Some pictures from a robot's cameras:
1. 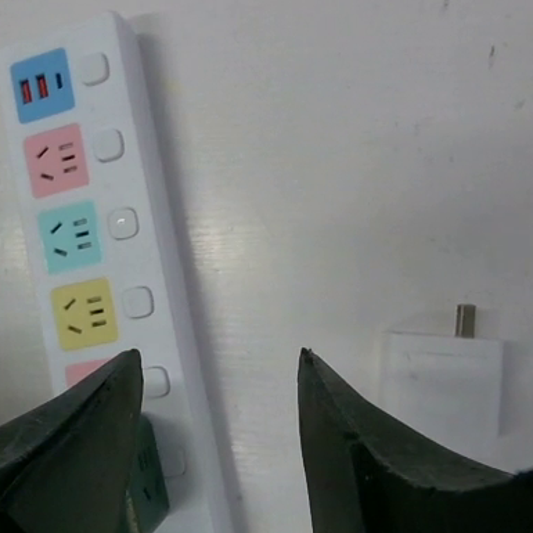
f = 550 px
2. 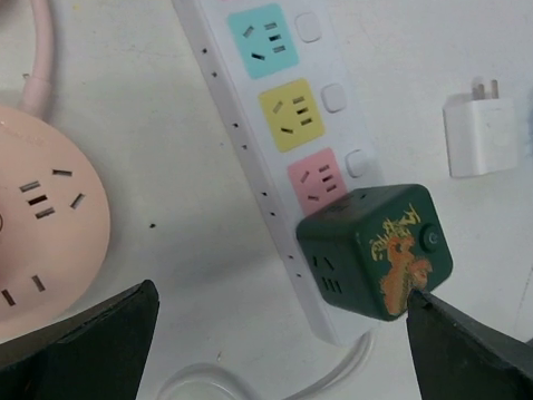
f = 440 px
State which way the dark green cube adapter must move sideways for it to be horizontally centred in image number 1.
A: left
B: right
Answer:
B
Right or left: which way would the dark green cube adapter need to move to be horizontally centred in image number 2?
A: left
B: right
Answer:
A
